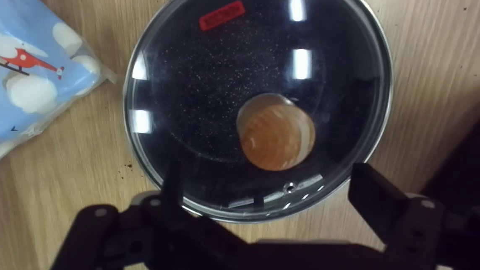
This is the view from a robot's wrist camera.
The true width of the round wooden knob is 4 cm.
